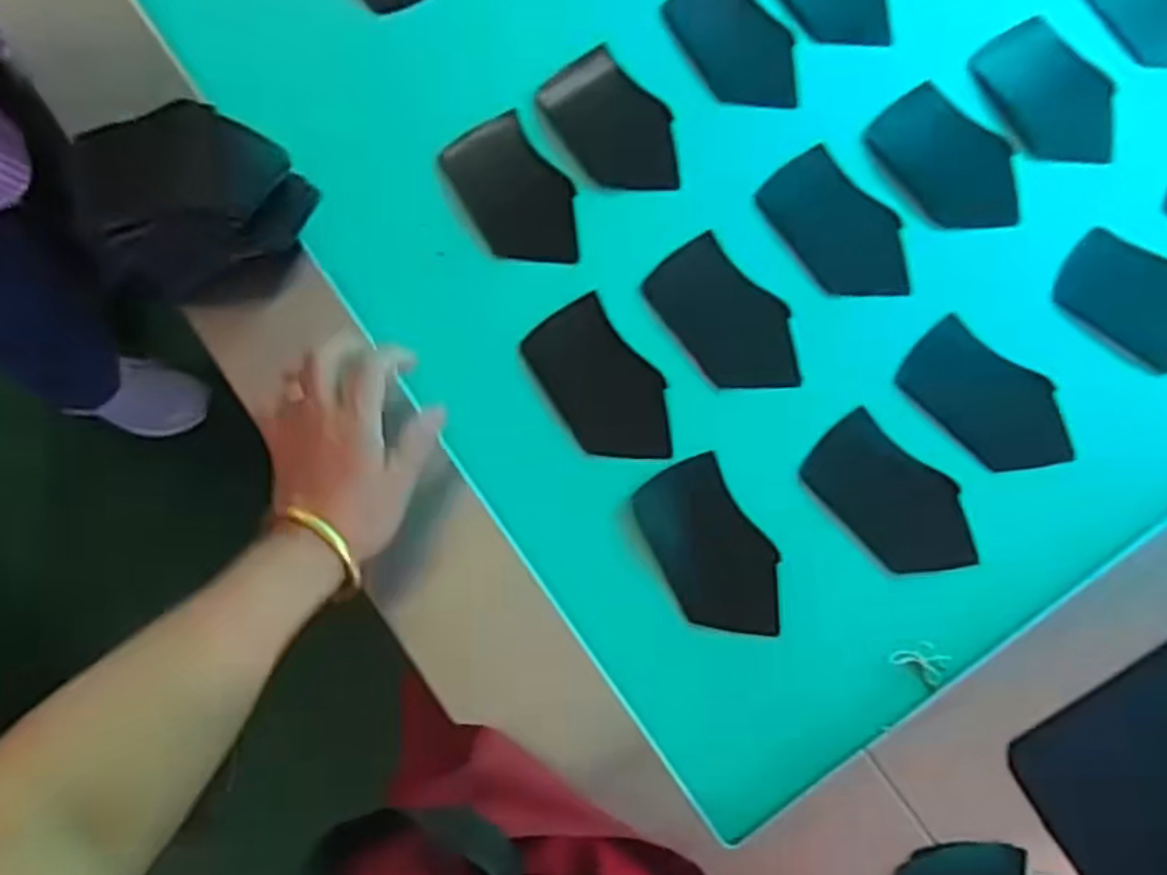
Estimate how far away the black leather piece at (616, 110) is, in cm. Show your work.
Opposite edges: (577, 59), (675, 189)
Actual span ~ 12.4 cm
Apparent span = sqrt((675 - 577)**2 + (189 - 59)**2) = 163 px
Focal length ~ 870 px
Distance = focal length * actual span / apparent span = 870 * 12.4 / 163 = 66.2 cm
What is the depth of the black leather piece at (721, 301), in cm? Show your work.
Opposite edges: (679, 247), (790, 387)
Actual span ~ 13.0 cm
Apparent span = sqrt((790 - 679)**2 + (387 - 247)**2) = 179 px
Distance = focal length * actual span / apparent span = 870 * 13.0 / 179 = 63.2 cm
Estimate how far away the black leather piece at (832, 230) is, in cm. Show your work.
Opposite edges: (795, 157), (904, 295)
Actual span ~ 13.0 cm
Apparent span = sqrt((904 - 795)**2 + (295 - 157)**2) = 176 px
Distance = focal length * actual span / apparent span = 870 * 13.0 / 176 = 64.3 cm
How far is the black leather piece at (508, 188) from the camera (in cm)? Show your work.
Opposite edges: (477, 125), (569, 264)
Actual span ~ 12.3 cm
Apparent span = sqrt((569 - 477)**2 + (264 - 125)**2) = 167 px
Distance = focal length * actual span / apparent span = 870 * 12.3 / 167 = 64.1 cm
